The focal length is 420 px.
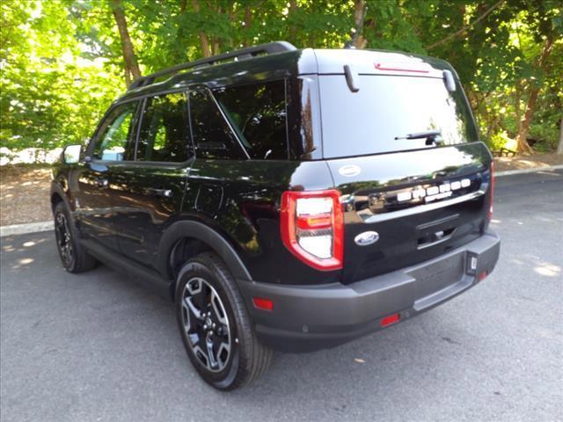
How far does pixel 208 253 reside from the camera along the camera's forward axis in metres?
2.51

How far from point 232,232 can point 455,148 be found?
1.51 meters

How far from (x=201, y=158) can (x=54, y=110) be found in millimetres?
10151

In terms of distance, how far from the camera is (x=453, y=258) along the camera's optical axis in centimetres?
250

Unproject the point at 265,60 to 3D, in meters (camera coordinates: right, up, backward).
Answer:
(-0.09, 0.82, -2.25)

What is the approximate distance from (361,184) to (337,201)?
172 mm

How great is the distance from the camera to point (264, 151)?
2.20m

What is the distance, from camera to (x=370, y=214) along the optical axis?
2.09 metres

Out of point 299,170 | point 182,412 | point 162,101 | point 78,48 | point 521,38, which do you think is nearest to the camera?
point 299,170

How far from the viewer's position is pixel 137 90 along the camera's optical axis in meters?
3.35

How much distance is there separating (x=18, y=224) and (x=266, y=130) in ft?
20.2

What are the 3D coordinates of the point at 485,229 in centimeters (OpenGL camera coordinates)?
(142, -13, -290)

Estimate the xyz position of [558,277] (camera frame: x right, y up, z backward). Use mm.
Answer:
(2687, -645, -4039)

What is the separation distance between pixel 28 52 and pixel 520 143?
55.3 ft

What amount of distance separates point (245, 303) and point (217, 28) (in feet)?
20.9

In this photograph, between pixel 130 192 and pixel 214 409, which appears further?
pixel 130 192

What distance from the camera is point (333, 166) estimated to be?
201 cm

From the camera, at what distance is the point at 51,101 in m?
10.9

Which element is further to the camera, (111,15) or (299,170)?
(111,15)

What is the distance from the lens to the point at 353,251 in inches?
80.5

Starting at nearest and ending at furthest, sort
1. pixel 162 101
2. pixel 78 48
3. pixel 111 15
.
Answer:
pixel 162 101
pixel 111 15
pixel 78 48

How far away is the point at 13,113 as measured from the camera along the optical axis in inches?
399

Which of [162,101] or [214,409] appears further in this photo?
[162,101]
